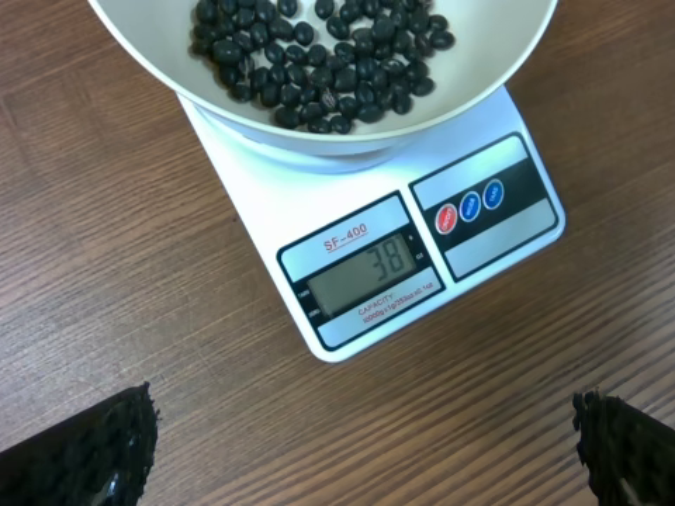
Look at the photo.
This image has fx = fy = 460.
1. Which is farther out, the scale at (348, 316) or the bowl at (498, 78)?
the scale
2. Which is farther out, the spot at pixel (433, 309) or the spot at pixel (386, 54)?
the spot at pixel (433, 309)
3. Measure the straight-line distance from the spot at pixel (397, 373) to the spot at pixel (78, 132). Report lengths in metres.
0.204 m
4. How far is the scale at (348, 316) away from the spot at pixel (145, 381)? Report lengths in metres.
0.104 m
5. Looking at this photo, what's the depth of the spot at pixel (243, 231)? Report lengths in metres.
0.240 m
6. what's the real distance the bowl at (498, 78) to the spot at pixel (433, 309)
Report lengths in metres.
0.130 m
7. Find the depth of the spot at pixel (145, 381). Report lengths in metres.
0.231 m
